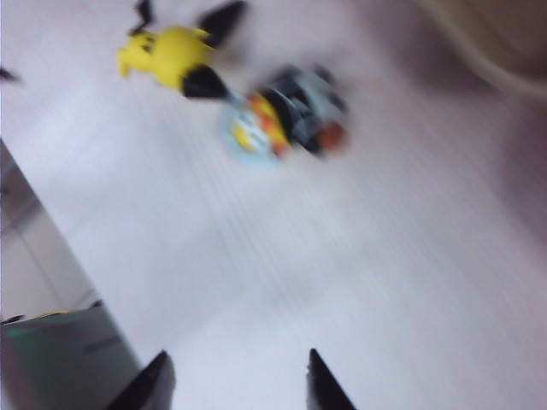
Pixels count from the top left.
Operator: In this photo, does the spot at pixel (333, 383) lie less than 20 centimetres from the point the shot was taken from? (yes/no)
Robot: yes
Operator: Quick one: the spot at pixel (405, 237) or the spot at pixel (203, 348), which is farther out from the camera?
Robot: the spot at pixel (203, 348)
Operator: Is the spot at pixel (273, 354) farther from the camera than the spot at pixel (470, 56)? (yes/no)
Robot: yes
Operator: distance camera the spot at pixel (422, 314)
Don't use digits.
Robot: nineteen centimetres
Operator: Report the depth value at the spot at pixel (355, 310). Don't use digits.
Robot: twenty centimetres
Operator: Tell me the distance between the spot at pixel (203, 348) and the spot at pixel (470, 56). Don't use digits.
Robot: twenty centimetres
